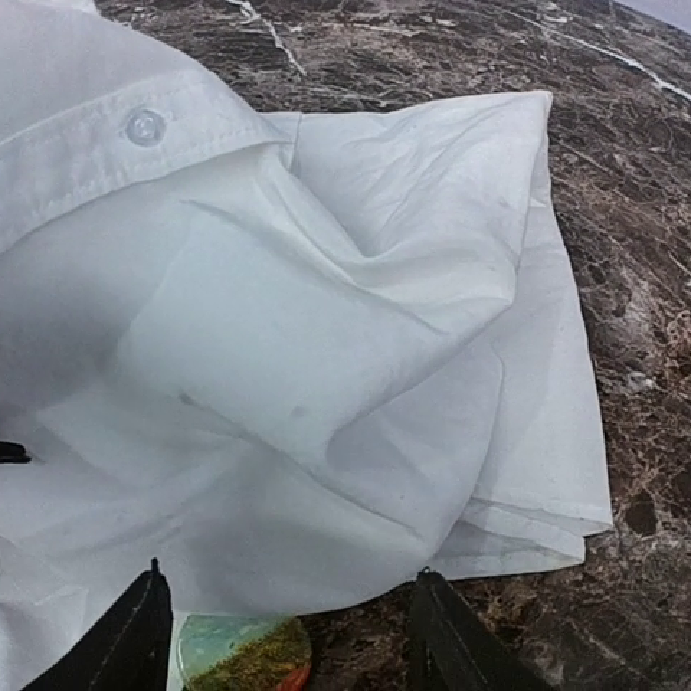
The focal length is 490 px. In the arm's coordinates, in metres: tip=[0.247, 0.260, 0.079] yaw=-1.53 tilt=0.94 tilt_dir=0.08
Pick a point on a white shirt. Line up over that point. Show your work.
White shirt: pixel (279, 349)
Going straight down, the gripper lands at: (303, 595)
Error right in the picture ~ -0.004 m
Error up in the picture ~ 0.058 m
Picture right, in the arm's axes = (cos(yaw), sin(yaw)) = (cos(-1.53), sin(-1.53)) = (0.041, -0.999)
Picture up, in the arm's axes = (-sin(yaw), cos(yaw)) = (0.999, 0.041)
Move = error right * picture right + error up * picture up = -0.004 * (0.041, -0.999) + 0.058 * (0.999, 0.041) = (0.058, 0.006) m
Goal = tip + move = (0.247, 0.260) + (0.058, 0.006) = (0.305, 0.266) m
Distance to move = sqrt(0.058**2 + 0.006**2) = 0.058 m
Lined up already (within 0.02 m)? 0.058 >= 0.02, so no
